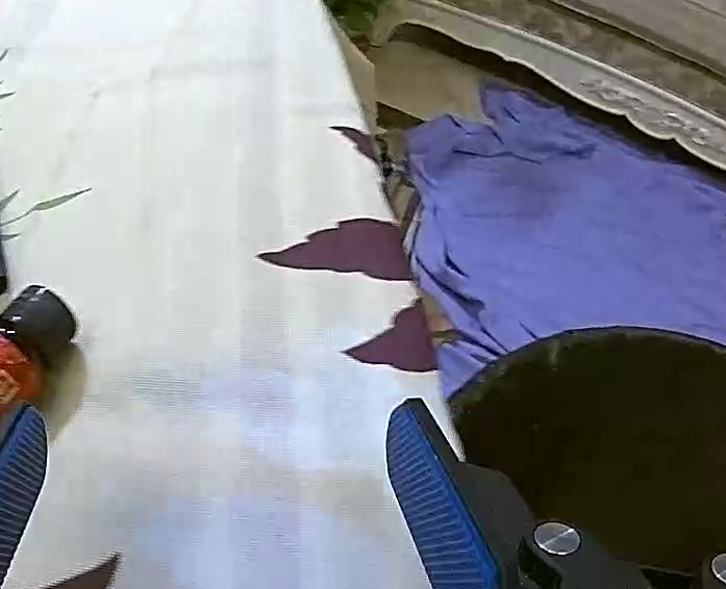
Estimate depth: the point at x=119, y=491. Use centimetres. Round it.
14 centimeters
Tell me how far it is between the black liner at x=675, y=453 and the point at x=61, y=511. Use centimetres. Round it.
30 centimeters
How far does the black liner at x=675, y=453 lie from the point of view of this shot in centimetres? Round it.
31 centimeters
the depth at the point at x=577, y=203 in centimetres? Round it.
128 centimeters
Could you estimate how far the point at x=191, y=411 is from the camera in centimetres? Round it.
16 centimeters
